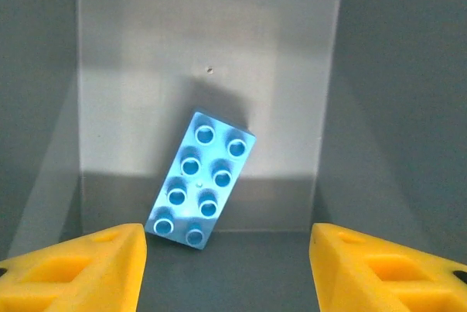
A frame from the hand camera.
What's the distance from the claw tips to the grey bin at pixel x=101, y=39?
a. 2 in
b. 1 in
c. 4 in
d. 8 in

c

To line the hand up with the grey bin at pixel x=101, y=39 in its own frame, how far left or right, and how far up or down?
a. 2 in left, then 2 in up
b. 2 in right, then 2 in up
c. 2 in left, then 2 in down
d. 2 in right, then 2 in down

a

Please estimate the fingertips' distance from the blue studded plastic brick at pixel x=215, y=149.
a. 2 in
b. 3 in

a

